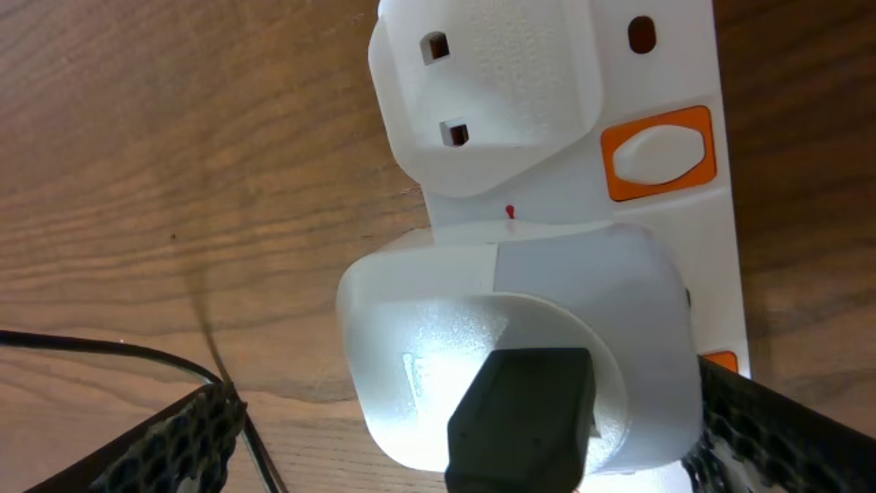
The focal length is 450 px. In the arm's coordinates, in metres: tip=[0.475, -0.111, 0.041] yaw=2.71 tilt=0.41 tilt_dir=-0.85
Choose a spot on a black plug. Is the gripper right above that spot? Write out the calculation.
Black plug: pixel (518, 426)
Spot straight below the gripper: (432, 407)
Gap right in the picture ≈ 0.023 m
Gap up in the picture ≈ 0.024 m, after correcting for the viewing angle (in raw pixels, the point is below the landing spot)
Picture right, in the arm's axes = (cos(yaw), sin(yaw)) = (cos(2.71), sin(2.71)) = (-0.908, 0.418)
Picture up, in the arm's axes = (-sin(yaw), cos(yaw)) = (-0.418, -0.908)
Move = gap right × picture right + gap up × picture up = 0.023 × (-0.908, 0.418) + 0.024 × (-0.418, -0.908) = (-0.031, -0.012) m
New position = tip + move = (0.475, -0.111) + (-0.031, -0.012) = (0.444, -0.123) m
Length of the move = √((-0.031)² + (-0.012)²) = 0.033 m
Lined up (within 0.02 m)? 0.033 ≥ 0.02, so no
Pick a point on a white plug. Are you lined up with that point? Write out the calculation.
White plug: pixel (485, 63)
Spot straight below the gripper: (432, 407)
Gap right in the picture ≈ 0.004 m
Gap up in the picture ≈ 0.070 m
Picture right, in the arm's axes = (cos(yaw), sin(yaw)) = (cos(2.71), sin(2.71)) = (-0.908, 0.418)
Picture up, in the arm's axes = (-sin(yaw), cos(yaw)) = (-0.418, -0.908)
Move = gap right × picture right + gap up × picture up = 0.004 × (-0.908, 0.418) + 0.070 × (-0.418, -0.908) = (-0.033, -0.062) m
New position = tip + move = (0.475, -0.111) + (-0.033, -0.062) = (0.442, -0.173) m
Length of the move = √((-0.033)² + (-0.062)²) = 0.070 m
Lined up (within 0.02 m)? 0.070 ≥ 0.02, so no
